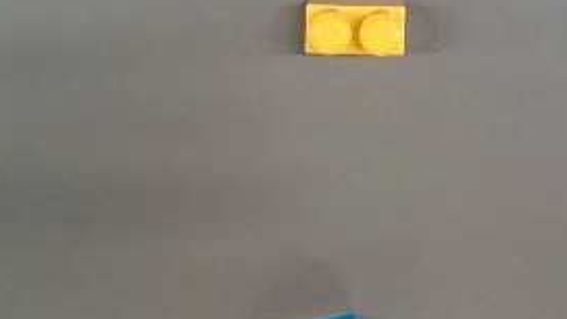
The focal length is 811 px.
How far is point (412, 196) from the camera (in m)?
0.578
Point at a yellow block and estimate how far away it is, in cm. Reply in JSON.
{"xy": [357, 30], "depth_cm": 50.6}
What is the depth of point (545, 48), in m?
0.550
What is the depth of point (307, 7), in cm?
50.6
